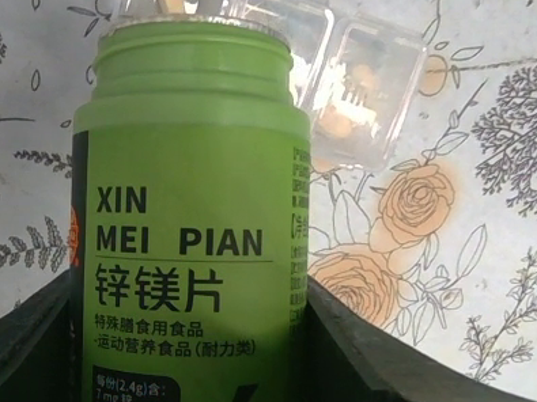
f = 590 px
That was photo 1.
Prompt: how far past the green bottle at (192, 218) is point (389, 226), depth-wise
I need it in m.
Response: approx. 0.11 metres

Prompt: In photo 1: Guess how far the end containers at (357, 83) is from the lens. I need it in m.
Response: approx. 0.19 metres

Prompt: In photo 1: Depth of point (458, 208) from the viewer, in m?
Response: approx. 0.21 metres

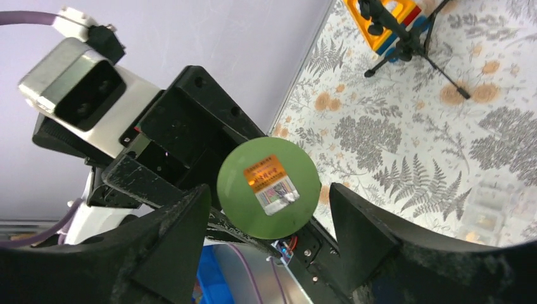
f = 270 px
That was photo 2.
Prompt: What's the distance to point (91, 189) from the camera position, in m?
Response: approx. 0.31 metres

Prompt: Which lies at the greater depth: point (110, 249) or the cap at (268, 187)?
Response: the cap at (268, 187)

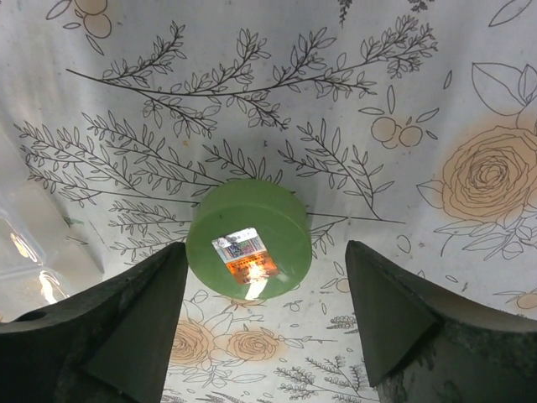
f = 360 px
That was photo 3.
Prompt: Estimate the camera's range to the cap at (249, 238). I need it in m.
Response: approx. 0.14 metres

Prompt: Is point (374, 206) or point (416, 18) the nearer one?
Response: point (416, 18)

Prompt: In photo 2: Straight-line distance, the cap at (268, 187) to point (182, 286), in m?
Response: approx. 0.05 metres

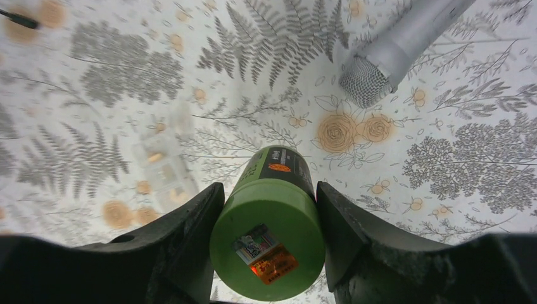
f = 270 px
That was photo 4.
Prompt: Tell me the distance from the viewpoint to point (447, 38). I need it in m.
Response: approx. 0.26 metres

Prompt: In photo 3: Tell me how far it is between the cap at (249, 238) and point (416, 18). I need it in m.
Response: approx. 0.09 metres

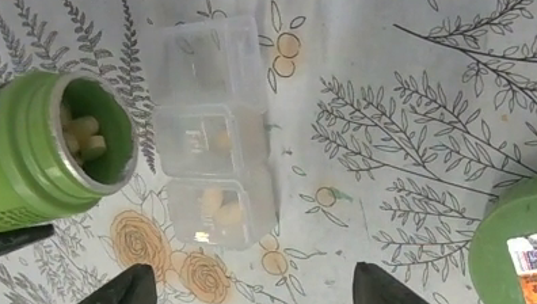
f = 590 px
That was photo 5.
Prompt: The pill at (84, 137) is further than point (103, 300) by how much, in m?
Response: approx. 0.08 metres

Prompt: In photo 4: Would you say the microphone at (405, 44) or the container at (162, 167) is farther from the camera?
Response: the container

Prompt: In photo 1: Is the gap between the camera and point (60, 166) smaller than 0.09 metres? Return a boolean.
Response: false

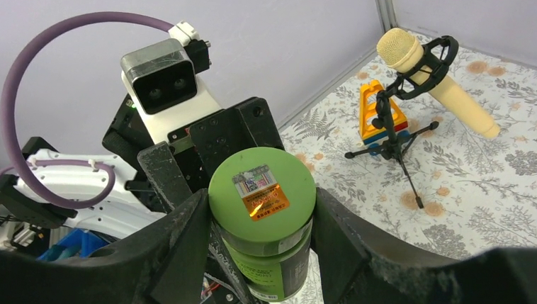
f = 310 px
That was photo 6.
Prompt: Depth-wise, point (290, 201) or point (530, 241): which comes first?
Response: point (290, 201)

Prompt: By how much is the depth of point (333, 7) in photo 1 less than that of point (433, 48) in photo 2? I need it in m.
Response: 0.29 metres

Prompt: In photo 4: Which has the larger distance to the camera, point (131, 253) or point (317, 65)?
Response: point (317, 65)

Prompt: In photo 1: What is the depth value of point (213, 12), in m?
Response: approx. 0.17 metres

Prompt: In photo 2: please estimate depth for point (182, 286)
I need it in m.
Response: approx. 0.10 metres

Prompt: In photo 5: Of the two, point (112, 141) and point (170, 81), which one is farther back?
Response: point (170, 81)

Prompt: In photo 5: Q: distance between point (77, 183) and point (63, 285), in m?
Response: approx. 0.19 metres

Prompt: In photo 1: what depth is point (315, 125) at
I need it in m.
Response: approx. 0.19 metres

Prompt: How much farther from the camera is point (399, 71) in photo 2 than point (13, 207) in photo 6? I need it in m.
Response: 0.10 metres

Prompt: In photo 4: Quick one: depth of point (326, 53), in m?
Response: approx. 0.27 metres

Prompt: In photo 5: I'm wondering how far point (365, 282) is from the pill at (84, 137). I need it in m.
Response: approx. 0.11 metres

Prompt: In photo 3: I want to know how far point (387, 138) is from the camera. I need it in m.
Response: approx. 0.13 metres

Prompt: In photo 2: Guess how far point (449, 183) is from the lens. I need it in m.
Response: approx. 0.42 metres

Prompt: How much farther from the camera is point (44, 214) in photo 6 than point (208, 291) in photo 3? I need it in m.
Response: 0.26 metres

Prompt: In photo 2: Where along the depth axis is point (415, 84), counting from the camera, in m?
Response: approx. 0.48 metres

